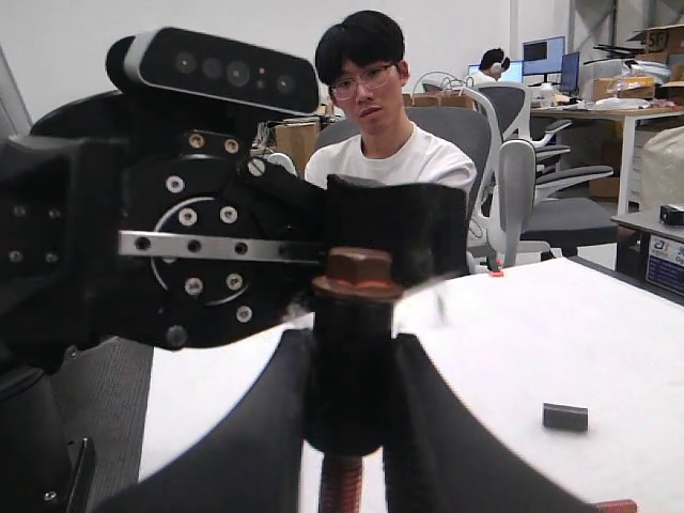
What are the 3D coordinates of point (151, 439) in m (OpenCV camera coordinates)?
(-0.170, 0.179, 0.452)

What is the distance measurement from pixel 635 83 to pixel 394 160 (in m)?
2.77

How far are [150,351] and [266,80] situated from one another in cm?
52.5

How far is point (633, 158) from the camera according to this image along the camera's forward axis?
3176 millimetres

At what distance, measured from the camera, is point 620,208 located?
3.17 metres

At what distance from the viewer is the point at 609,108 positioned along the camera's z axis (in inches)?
127.12

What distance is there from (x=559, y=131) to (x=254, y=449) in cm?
380.1

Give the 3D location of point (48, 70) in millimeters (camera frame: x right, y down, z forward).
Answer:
(-2042, -1105, 3571)

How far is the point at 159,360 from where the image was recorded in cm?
59.0

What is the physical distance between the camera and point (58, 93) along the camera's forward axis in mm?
3616

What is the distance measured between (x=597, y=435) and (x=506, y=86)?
10.891 ft

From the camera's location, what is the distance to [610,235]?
6.384ft

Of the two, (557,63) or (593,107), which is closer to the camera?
(593,107)

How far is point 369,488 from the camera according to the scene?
0.37m

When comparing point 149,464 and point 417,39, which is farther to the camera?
point 417,39

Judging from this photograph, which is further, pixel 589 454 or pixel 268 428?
pixel 589 454

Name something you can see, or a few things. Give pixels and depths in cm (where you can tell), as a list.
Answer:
- copper bolt [358, 270]
- black sleeve [347, 369]: 10.7 cm

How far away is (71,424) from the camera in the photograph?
0.48m
